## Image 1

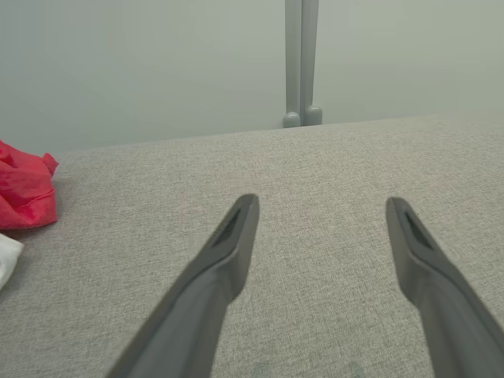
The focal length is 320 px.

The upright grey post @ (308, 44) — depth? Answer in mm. Roughly 594 mm from the viewpoint.
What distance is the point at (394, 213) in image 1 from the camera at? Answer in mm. I'd estimate 89 mm.
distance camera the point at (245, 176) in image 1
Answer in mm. Its depth is about 279 mm.
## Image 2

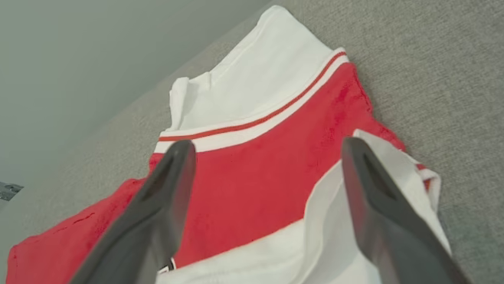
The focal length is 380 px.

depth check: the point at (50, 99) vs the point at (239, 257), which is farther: The point at (50, 99), it's more distant.
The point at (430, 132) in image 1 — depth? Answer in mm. It's roughly 341 mm from the lens.
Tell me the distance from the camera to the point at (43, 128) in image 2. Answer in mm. About 846 mm from the camera.
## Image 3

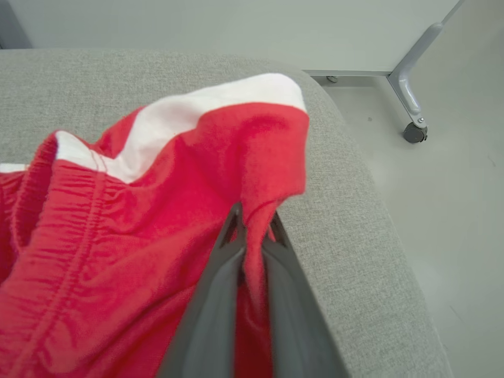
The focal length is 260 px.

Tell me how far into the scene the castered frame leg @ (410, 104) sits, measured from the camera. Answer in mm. Roughly 783 mm from the viewpoint.
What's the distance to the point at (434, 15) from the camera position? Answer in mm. It's about 600 mm away.
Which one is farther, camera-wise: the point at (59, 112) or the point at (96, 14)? The point at (96, 14) is the farther one.
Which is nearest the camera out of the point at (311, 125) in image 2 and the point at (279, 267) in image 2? Pretty sure it's the point at (279, 267) in image 2.
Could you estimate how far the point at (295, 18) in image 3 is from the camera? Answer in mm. Around 540 mm.
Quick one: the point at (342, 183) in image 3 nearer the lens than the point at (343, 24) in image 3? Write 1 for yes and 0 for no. 1
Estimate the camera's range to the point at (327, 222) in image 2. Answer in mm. 140 mm from the camera.
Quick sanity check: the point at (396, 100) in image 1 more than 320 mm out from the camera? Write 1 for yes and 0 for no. 1
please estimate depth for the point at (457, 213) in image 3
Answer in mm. Looks like 658 mm.
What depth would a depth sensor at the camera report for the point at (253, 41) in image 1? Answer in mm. 569 mm from the camera.
